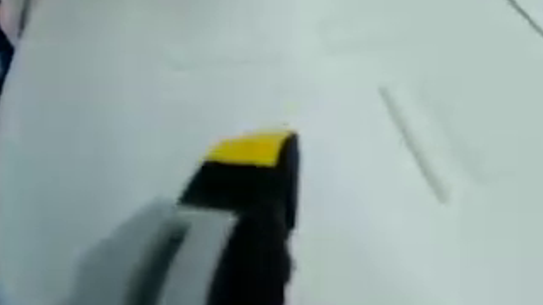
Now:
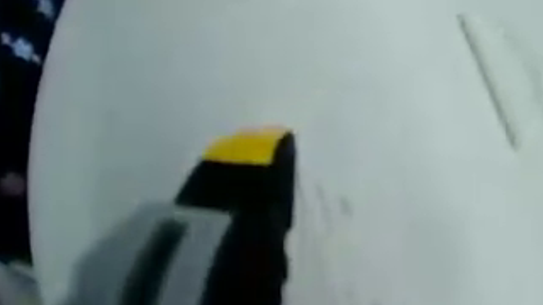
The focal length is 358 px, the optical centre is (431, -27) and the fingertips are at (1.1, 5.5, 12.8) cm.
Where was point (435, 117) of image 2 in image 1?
[365, 178]
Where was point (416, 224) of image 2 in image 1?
[360, 271]
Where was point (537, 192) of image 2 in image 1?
[468, 237]
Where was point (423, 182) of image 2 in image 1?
[360, 234]
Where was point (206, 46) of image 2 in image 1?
[148, 114]
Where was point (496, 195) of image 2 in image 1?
[429, 243]
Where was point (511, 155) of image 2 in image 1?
[439, 207]
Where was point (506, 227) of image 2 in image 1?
[444, 270]
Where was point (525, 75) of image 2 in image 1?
[446, 138]
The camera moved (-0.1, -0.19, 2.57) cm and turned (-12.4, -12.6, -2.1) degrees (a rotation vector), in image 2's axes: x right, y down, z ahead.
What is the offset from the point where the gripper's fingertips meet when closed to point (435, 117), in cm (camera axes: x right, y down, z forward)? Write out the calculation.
Match in image 1: (365, 178)
Lens distortion: too large to triangulate
Depth ~ 19.2 cm
Right of the camera ~ 0.2 cm
Down from the camera ~ 8.2 cm
Offset = (right, down, depth) - fingertips = (0.2, 8.2, 19.2) - (1.1, 5.5, 12.8) = (-0.9, 2.7, 6.4) cm
Between the fingers? no
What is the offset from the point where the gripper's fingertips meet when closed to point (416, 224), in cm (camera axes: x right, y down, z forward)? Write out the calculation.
Match in image 1: (360, 271)
Lens distortion: too large to triangulate
Depth ~ 14.6 cm
Right of the camera ~ -0.8 cm
Down from the camera ~ 12.5 cm
Offset = (right, down, depth) - fingertips = (-0.8, 12.5, 14.6) - (1.1, 5.5, 12.8) = (-1.9, 7.0, 1.8) cm
Between the fingers? no
